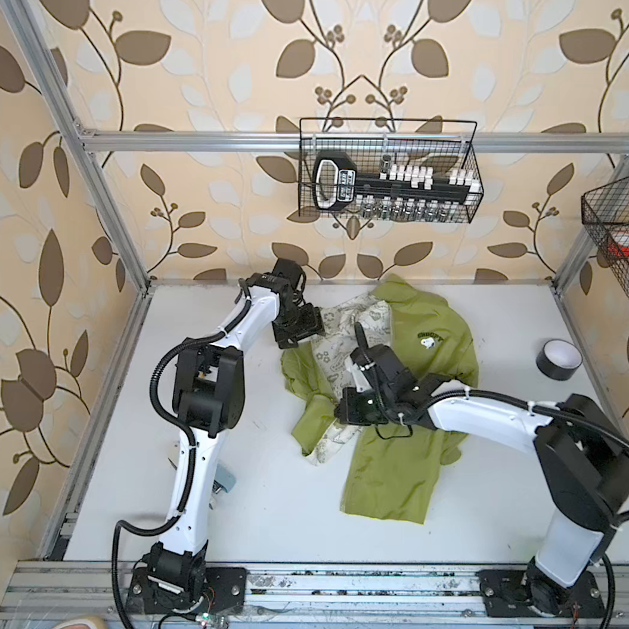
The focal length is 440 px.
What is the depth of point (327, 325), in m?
1.12
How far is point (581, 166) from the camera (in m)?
0.99
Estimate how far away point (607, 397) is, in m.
1.06
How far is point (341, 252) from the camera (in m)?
1.19
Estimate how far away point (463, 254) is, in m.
1.20
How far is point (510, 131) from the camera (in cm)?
93.0
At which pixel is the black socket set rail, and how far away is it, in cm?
(390, 191), 85.8 cm
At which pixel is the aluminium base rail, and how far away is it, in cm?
(39, 591), 77.0 cm
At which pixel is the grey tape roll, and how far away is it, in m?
(558, 359), 1.077 m
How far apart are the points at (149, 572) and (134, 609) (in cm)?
13.6
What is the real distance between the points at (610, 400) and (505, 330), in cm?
29.1
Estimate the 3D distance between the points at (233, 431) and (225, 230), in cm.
62.5
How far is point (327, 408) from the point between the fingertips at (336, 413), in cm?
2.2
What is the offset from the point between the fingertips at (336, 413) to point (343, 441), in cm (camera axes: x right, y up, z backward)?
1.6, -6.4, -2.4
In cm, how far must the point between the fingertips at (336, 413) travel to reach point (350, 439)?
7.7
